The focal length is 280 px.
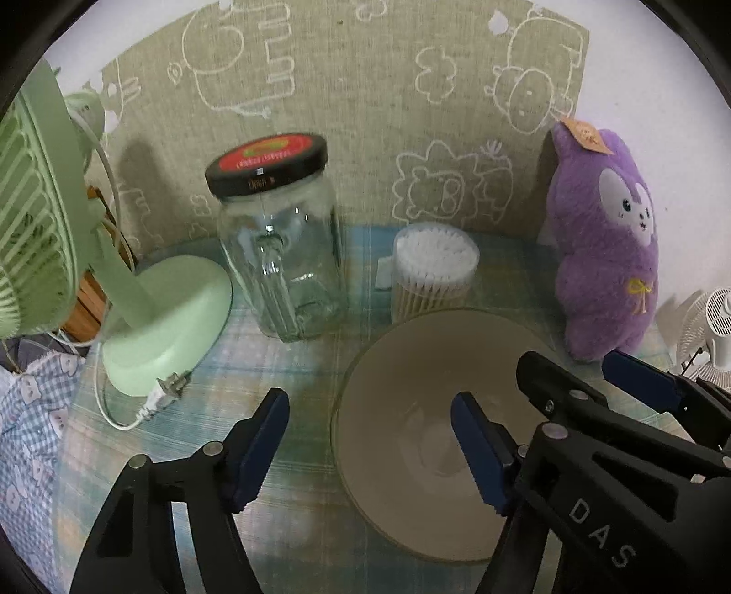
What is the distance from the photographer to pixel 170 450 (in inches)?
6.12

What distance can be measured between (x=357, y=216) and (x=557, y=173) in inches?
7.94

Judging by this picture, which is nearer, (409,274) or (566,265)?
(409,274)

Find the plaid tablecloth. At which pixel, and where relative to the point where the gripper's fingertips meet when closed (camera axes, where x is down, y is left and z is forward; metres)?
[292, 365], offset (0.000, 0.057, 0.072)

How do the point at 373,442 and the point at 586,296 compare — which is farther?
the point at 586,296

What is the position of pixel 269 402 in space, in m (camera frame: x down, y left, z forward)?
(0.032, 0.037, 0.098)

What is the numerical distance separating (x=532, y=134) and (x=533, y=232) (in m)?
0.120

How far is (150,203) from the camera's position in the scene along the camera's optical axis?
24.5 centimetres

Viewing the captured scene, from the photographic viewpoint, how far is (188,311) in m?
0.213

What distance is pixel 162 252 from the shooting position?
0.294 meters

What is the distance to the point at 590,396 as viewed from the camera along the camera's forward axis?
67 mm

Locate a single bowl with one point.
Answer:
(425, 438)

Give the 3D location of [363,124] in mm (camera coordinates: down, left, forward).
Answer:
(-168, 4, 200)

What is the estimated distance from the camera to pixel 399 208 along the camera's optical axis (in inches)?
10.62

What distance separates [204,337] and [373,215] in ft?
0.659

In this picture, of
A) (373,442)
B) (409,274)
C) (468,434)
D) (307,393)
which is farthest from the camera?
(307,393)

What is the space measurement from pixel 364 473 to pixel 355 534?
7.2 centimetres

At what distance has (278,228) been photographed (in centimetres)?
13.2

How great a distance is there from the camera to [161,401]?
0.168 m
